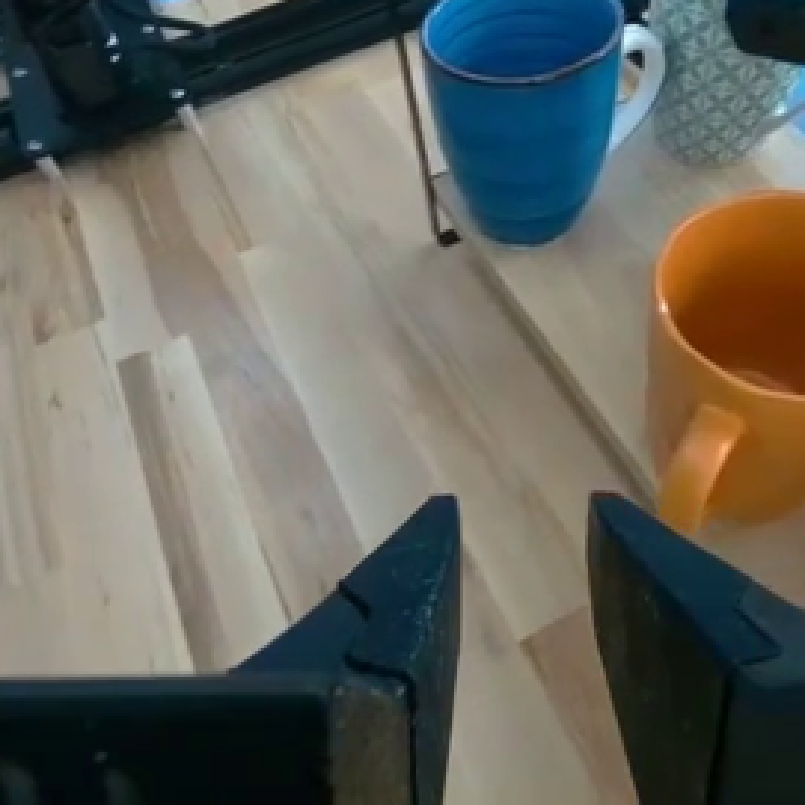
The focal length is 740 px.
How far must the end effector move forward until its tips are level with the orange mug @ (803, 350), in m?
0.177

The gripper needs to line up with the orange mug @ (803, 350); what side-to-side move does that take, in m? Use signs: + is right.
+0.123

